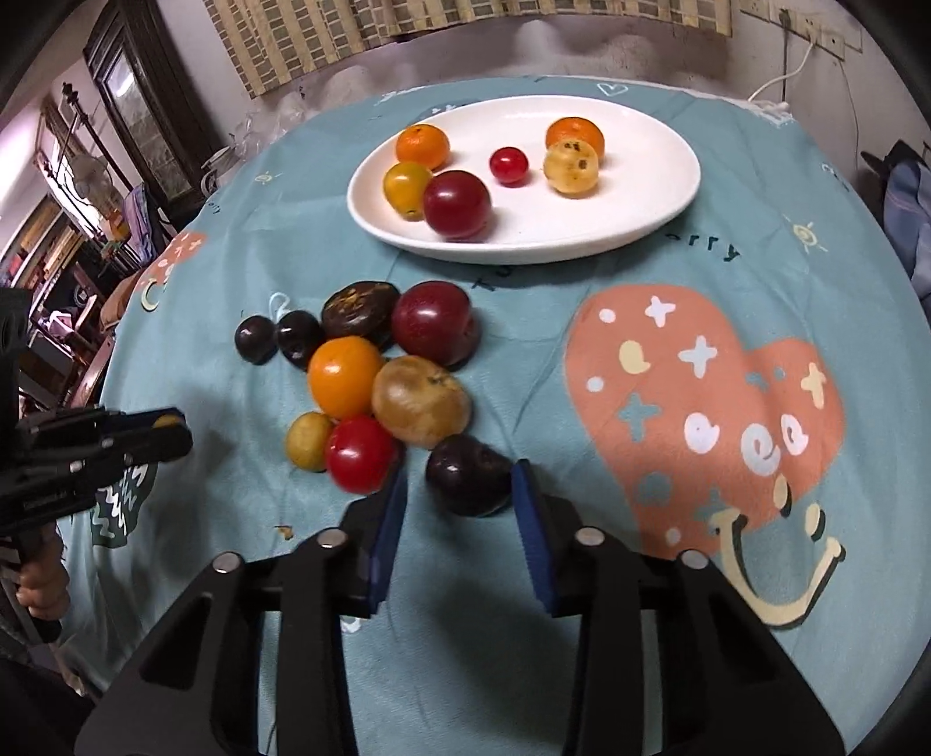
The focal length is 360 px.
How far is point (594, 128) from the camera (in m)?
0.198
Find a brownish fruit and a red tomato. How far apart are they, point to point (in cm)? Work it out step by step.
Brownish fruit: at (422, 405), depth ~ 13.0 cm
Red tomato: at (360, 447), depth ~ 13.4 cm
Offset in the image plane ~ 3.0 cm
Depth offset = 13.4 - 13.0 = 0.4 cm
Straight-line distance = sqrt(offset in the image plane**2 + depth offset**2) = sqrt(3.0**2 + 0.4**2) = 3.0 cm
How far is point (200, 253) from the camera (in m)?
0.326
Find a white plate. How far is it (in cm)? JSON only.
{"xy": [651, 171], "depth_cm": 19.7}
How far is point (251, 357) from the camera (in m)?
0.196
